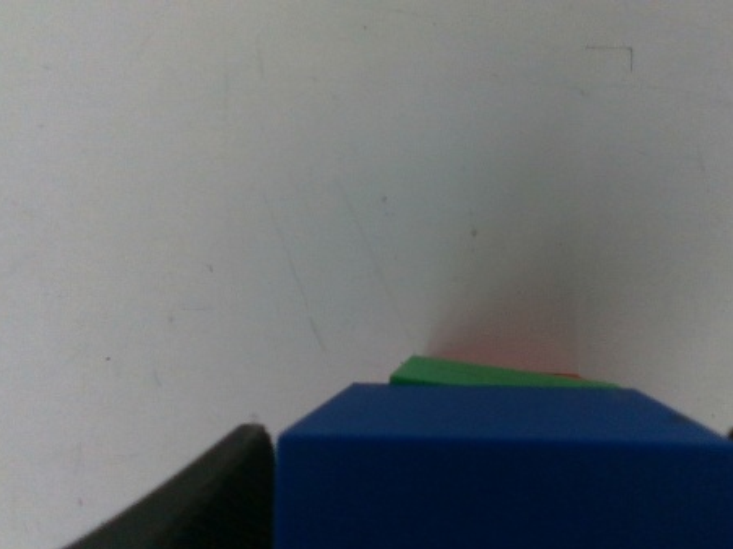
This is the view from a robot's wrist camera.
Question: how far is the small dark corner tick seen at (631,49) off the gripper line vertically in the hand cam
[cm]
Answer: Up by 6.1 centimeters.

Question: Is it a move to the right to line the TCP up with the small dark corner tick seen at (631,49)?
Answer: Yep.

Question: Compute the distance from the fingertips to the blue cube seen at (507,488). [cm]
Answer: ~1.7 centimeters.

